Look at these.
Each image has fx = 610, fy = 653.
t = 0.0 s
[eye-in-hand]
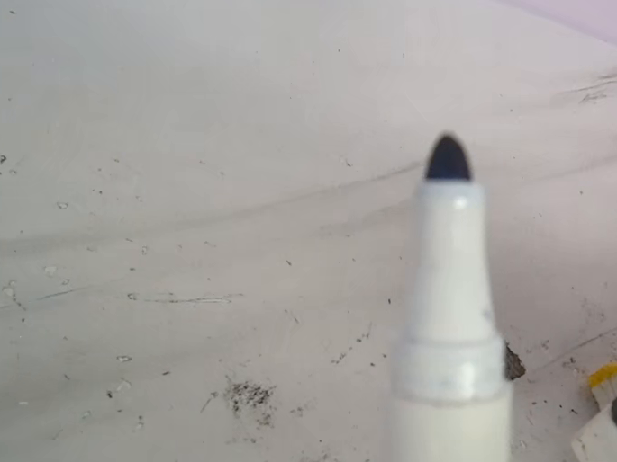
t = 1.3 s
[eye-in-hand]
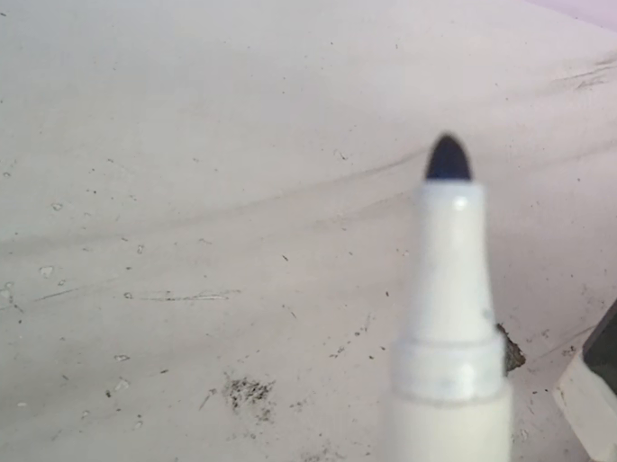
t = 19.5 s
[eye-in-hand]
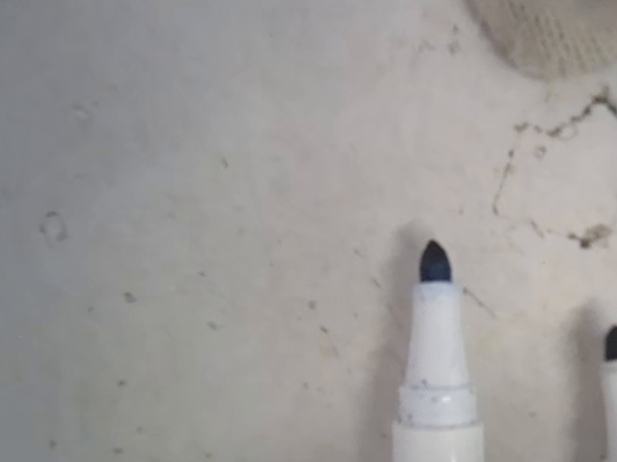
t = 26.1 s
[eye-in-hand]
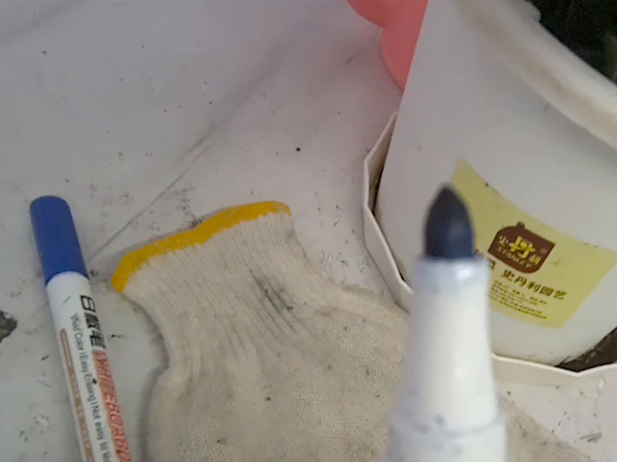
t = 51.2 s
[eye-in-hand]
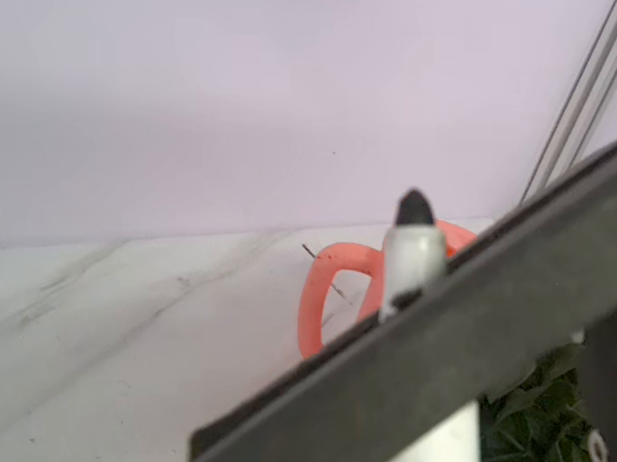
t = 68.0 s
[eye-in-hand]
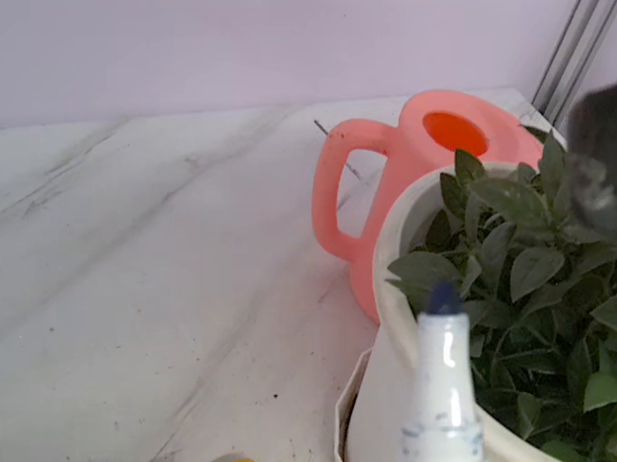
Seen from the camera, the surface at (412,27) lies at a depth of 55.7 cm.
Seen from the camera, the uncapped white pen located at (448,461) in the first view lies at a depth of 5.4 cm.
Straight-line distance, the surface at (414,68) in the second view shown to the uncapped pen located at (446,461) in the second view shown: 35.5 cm.
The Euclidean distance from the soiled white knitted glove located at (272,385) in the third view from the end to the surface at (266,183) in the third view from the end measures 10.2 cm.
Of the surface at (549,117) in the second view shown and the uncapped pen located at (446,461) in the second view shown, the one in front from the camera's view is the uncapped pen located at (446,461) in the second view shown.
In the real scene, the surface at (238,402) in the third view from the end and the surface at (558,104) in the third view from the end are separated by 14.5 cm, point to point.
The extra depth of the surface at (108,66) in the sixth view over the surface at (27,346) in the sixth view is 11.8 cm.
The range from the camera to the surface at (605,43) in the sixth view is 63.6 cm.
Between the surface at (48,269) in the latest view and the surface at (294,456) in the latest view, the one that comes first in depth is the surface at (294,456) in the latest view.
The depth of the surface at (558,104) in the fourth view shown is 15.2 cm.
